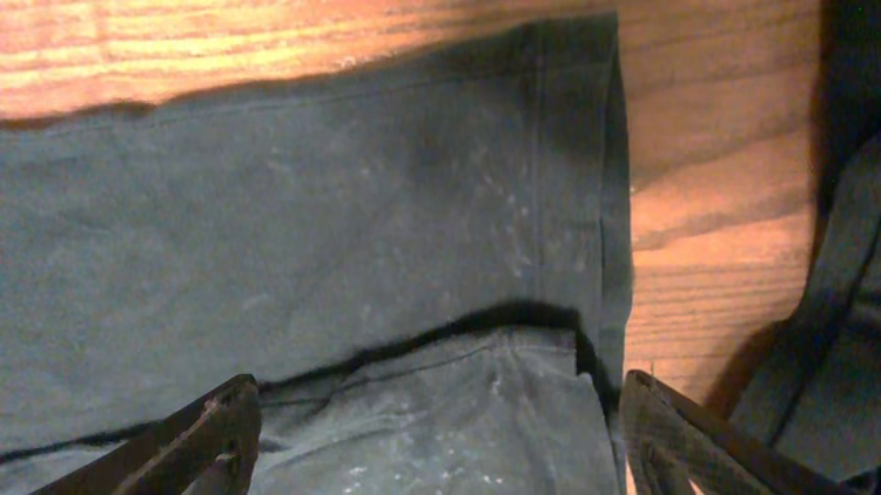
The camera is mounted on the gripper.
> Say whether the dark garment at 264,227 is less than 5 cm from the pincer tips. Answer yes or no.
no
